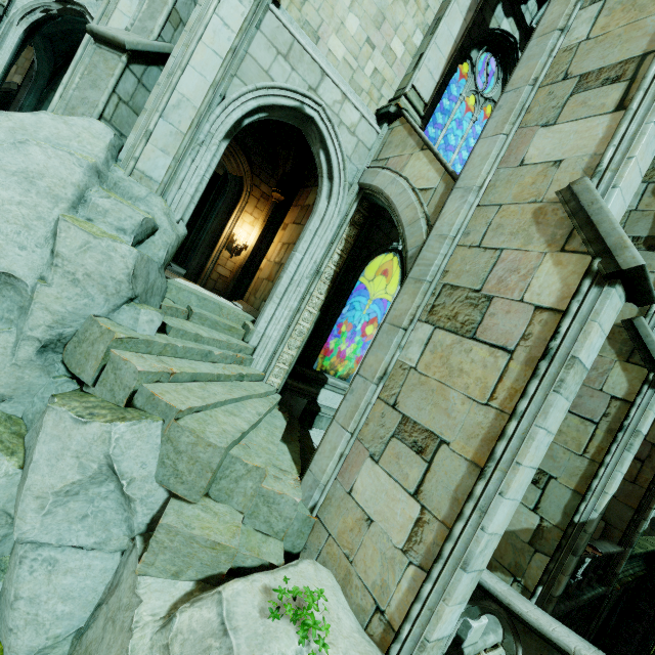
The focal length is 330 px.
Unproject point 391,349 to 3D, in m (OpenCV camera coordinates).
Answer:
(1.00, 0.34, 5.13)

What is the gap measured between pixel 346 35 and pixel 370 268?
7.26 meters

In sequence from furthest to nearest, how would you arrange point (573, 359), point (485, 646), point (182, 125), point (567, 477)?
point (567, 477) > point (182, 125) > point (485, 646) > point (573, 359)

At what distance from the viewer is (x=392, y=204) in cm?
670

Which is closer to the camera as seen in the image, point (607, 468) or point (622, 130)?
point (622, 130)

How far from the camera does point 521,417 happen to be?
140 inches

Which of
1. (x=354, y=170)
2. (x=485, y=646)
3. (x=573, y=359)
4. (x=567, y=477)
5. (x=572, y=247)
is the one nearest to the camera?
(x=573, y=359)

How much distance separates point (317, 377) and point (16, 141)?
23.6ft

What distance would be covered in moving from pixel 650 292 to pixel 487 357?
5.75 feet

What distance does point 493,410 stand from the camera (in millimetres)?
3752

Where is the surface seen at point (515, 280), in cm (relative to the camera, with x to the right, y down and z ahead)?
(238, -59, 414)

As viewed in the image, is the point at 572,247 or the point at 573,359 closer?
the point at 573,359

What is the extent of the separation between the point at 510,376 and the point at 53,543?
19.5 feet

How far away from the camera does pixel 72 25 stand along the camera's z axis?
13.1 meters

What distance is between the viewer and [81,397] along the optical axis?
4516mm

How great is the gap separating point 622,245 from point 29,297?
725 cm

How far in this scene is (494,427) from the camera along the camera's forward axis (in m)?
3.68

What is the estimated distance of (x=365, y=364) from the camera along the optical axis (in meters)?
5.39

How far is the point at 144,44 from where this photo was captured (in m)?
5.45

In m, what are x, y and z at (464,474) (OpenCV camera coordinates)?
(1.56, 1.67, 3.73)

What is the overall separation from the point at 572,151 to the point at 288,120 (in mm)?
5405

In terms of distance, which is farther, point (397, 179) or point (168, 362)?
point (397, 179)

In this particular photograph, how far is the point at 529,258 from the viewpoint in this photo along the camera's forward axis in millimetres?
4121
